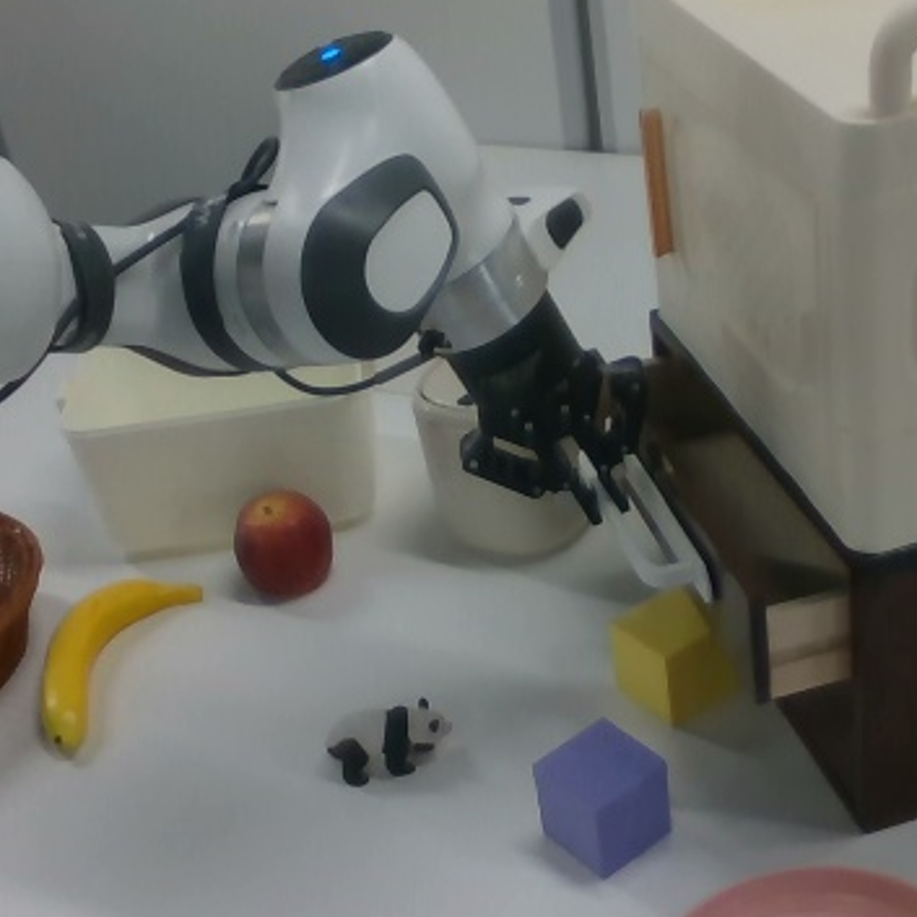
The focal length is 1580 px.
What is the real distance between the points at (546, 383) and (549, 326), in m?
0.034
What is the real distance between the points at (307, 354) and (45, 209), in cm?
18.9
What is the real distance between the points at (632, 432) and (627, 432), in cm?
0.3
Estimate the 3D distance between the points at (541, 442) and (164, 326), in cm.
25.4
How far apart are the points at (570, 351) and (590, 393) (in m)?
0.039
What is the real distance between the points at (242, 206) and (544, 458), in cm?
26.6
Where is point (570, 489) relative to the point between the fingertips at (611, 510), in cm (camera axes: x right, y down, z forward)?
-2.8, -1.3, -3.0
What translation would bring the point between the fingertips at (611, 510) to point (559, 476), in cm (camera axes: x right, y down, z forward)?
-3.5, -2.2, -3.7
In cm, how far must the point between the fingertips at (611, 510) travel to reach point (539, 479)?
6.2
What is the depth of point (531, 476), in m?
1.013
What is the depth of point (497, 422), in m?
0.981
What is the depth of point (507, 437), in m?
0.989
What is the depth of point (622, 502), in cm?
103.2
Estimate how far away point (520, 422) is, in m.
0.977
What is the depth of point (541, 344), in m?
0.927
